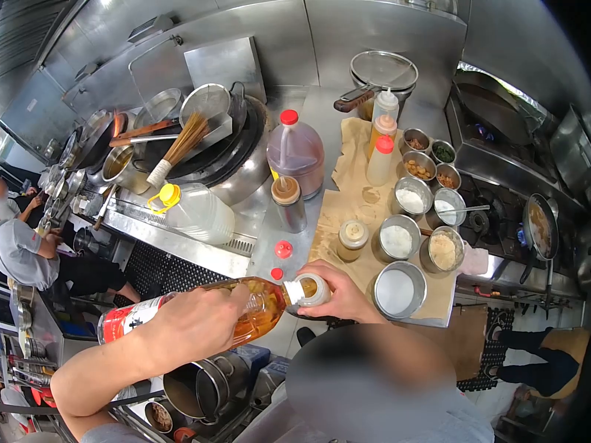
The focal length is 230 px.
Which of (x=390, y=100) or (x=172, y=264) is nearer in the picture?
(x=390, y=100)

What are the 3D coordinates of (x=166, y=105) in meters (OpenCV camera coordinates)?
(-0.717, -0.671, 1.027)

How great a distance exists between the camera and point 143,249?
170.0 centimetres

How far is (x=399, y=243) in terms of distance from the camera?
0.608 metres

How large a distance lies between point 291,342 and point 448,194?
1165 millimetres

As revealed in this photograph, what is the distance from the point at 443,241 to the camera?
0.576 metres

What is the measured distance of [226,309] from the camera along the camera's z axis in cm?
20.0

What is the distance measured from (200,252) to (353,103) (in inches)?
24.97

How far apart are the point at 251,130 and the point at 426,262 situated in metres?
0.726

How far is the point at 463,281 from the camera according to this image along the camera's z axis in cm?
70.5

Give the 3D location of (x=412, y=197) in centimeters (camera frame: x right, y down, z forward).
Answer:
(36.7, -7.4, 64.8)

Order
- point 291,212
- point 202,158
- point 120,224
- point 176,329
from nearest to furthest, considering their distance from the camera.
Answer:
point 176,329
point 291,212
point 202,158
point 120,224

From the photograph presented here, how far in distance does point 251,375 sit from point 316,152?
1058mm

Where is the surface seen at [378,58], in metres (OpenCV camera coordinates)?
(0.332, -0.607, 0.657)

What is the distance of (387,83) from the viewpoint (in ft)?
1.967

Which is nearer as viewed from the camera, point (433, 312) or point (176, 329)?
point (176, 329)

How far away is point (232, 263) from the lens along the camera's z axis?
68.4 centimetres

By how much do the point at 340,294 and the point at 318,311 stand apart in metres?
0.045

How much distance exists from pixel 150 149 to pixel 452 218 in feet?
3.642

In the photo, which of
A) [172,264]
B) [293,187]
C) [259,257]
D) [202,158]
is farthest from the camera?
[172,264]

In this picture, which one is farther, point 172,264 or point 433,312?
point 172,264

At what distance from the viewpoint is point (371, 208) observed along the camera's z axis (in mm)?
682

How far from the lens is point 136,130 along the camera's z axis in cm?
73.2
